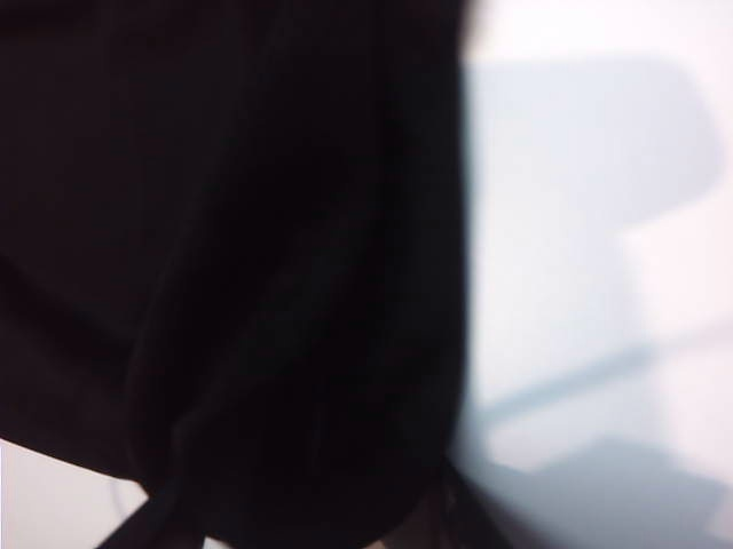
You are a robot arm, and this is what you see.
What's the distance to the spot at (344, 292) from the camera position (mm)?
I'd estimate 111 mm.
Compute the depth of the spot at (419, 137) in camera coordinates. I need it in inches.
It's roughly 4 in from the lens.
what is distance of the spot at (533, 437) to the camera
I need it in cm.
About 10 cm.
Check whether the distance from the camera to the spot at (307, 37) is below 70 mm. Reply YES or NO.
NO.
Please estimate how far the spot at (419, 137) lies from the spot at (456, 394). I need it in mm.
Close to 51 mm.
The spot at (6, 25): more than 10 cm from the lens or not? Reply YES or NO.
YES.
